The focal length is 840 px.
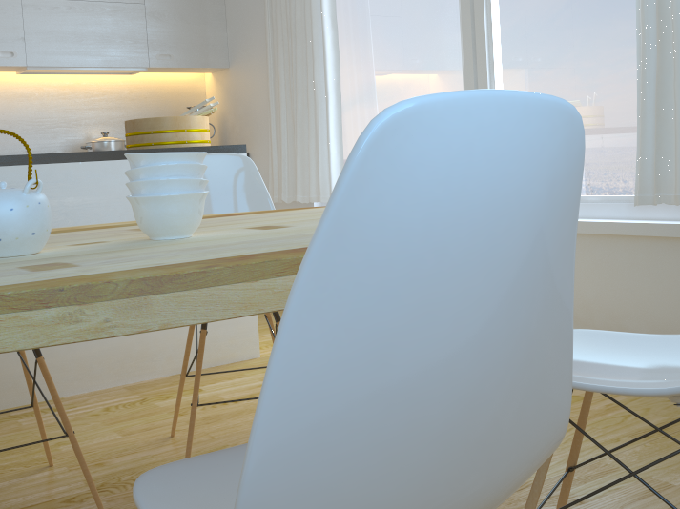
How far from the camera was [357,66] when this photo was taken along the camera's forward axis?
15.7 feet

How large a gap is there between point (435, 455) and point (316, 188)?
13.6 ft

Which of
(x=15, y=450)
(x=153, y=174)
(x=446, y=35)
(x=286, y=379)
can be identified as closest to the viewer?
(x=286, y=379)

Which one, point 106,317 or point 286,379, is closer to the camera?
point 286,379

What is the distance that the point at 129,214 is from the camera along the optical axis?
3.38 meters

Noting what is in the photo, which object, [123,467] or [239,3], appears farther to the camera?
[239,3]

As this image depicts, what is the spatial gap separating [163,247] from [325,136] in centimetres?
355

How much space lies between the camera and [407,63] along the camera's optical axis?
4.43m

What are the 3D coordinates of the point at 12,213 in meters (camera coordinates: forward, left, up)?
(1.32, 0.52, 0.07)

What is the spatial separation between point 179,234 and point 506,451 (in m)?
0.81

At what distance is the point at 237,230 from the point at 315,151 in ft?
10.8

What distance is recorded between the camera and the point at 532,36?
12.3 ft

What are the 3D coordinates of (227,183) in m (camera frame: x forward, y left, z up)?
(2.75, 0.37, 0.23)

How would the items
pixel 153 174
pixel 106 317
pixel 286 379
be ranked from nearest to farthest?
pixel 286 379
pixel 106 317
pixel 153 174

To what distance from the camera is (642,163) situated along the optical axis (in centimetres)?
315

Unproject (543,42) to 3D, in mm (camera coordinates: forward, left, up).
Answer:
(3699, -887, 929)

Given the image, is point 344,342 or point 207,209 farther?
point 207,209

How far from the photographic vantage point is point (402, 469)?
2.57 ft

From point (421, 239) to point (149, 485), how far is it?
1.68 feet

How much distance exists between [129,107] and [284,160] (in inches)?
54.7

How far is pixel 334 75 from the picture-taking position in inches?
187

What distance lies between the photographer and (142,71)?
5.57 meters

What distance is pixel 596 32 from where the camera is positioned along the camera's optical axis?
3473mm
